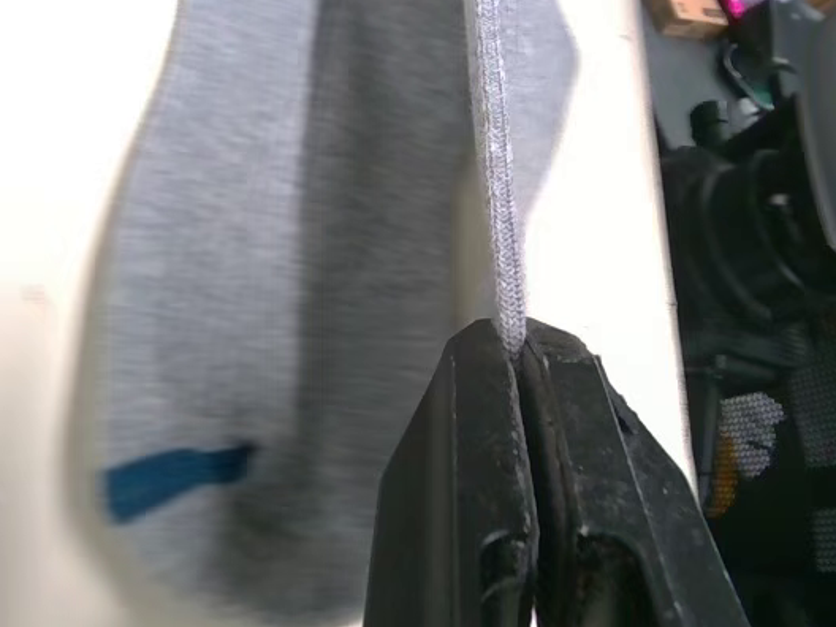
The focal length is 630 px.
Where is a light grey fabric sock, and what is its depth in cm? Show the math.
Pixel: (279, 311)
Opposite edges: (109, 238), (451, 274)
Apparent size = √((451 - 109)² + (274 - 238)²) = 344 px
Physical size ≈ 7.6 cm
Depth = focal length · physical size / apparent size = 630 · 7.6 / 344 = 13.9 cm
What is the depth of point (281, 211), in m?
0.14
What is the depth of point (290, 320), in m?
0.13
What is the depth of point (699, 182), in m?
0.32
